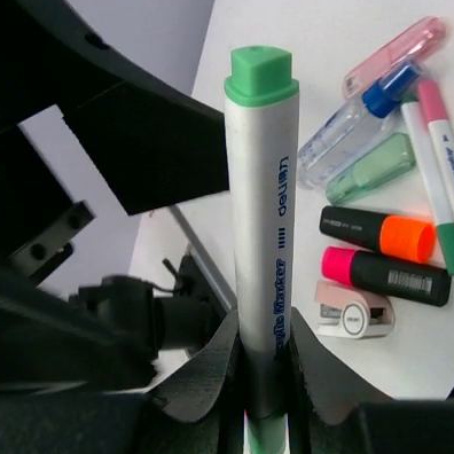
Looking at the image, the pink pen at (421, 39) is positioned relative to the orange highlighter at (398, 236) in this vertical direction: up.
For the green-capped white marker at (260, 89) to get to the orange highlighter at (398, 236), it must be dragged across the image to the right.
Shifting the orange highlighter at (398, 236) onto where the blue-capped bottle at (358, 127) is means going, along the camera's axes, 0.8 inches left, 3.0 inches up and 1.0 inches forward.
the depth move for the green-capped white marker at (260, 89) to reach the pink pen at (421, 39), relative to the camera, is farther
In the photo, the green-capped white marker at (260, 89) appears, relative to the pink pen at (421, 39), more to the left.
